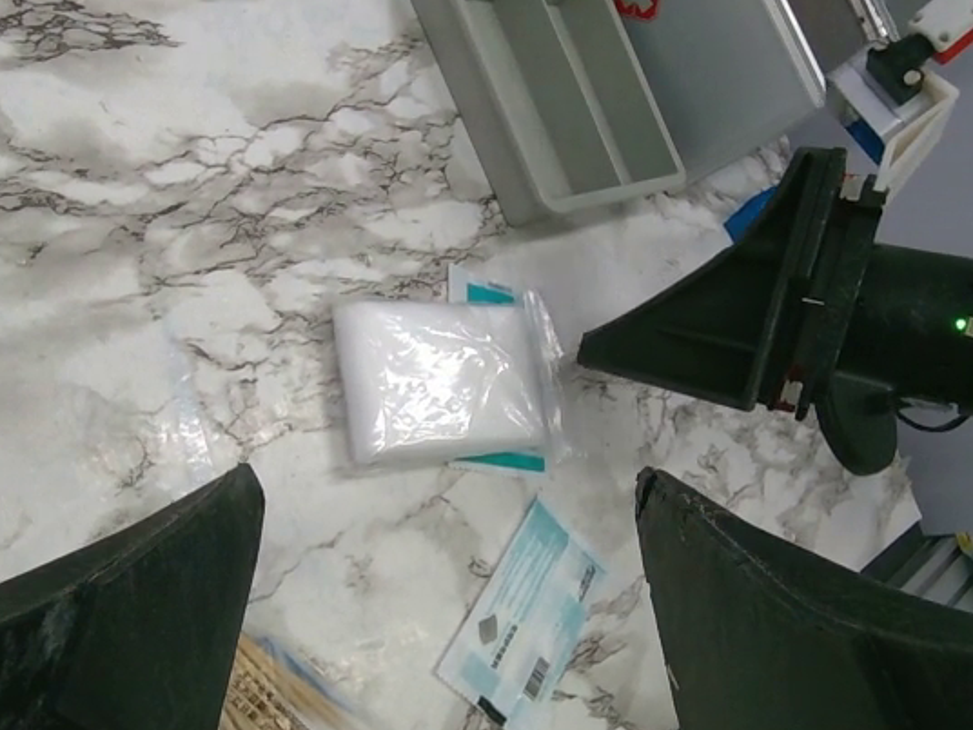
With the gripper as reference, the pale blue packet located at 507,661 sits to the right.
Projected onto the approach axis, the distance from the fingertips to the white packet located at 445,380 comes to 5.5 in.
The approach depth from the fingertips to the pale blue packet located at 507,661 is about 1.3 in.
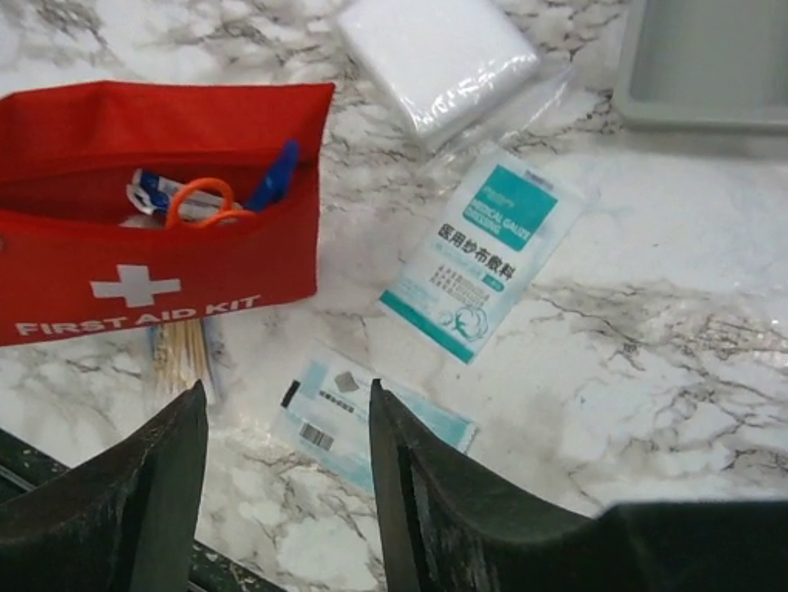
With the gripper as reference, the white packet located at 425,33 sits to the right.
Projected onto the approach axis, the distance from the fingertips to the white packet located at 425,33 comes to 9.0 in.
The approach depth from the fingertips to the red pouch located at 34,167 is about 4.1 in.
